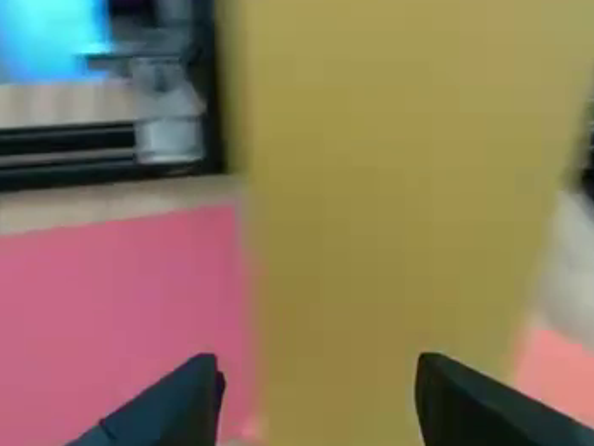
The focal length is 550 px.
the red-pink sheet at (39, 322) distance along gripper axis ... 302 mm
the red-pink sheet at (39, 322) horizontal offset from tool tip ... left: 195 mm
